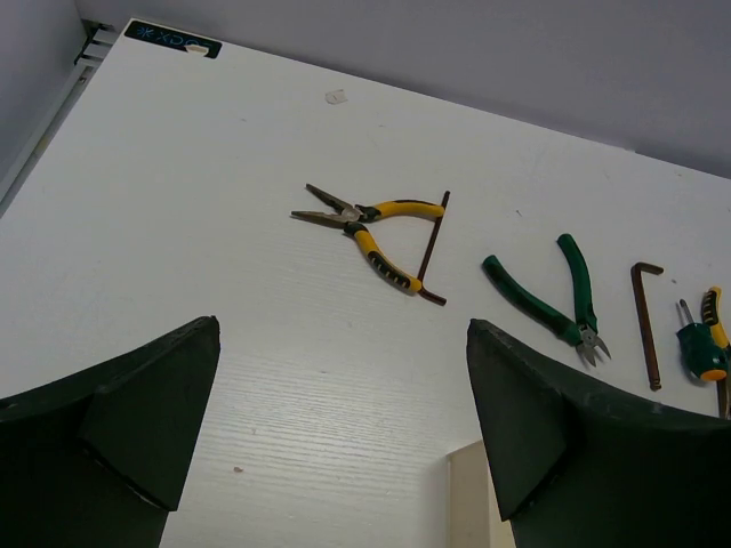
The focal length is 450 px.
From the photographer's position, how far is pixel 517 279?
485mm

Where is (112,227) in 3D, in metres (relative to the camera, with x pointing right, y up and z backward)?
(-0.227, 0.047, -0.413)

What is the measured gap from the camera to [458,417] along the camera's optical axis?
0.395 meters

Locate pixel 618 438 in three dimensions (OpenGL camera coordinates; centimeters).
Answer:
(3.6, -2.2, -6.2)

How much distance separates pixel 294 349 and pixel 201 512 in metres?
0.140

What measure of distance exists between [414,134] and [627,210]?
0.976 ft

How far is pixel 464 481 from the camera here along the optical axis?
0.338 meters

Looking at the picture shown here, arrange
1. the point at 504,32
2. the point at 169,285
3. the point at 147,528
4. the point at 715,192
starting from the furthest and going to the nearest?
1. the point at 715,192
2. the point at 504,32
3. the point at 169,285
4. the point at 147,528

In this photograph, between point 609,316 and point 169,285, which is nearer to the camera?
point 169,285

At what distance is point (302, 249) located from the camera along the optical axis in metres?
0.445

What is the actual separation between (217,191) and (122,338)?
17.3 cm

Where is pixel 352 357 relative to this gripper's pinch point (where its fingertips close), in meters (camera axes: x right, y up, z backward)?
(0.001, -0.054, -0.251)

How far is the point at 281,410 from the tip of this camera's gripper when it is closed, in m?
0.241

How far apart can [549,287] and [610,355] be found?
0.302 ft

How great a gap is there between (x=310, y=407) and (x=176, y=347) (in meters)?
0.270

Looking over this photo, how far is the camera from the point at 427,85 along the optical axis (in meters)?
0.611

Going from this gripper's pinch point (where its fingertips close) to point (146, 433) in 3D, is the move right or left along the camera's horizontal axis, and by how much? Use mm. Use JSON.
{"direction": "left", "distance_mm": 42}

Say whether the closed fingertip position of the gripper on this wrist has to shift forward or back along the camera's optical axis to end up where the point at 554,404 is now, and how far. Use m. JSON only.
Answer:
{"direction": "back", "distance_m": 0.068}

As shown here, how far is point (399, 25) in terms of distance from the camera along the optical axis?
1.789 feet

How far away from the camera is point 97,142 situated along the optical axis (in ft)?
1.500

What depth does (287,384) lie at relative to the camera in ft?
1.236

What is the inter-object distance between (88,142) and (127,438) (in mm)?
462

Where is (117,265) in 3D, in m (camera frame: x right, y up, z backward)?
(-0.213, 0.011, -0.396)

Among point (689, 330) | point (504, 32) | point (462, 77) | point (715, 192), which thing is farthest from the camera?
point (715, 192)

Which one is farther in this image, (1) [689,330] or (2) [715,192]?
(2) [715,192]

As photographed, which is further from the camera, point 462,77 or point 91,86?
point 462,77

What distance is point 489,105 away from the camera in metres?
0.627
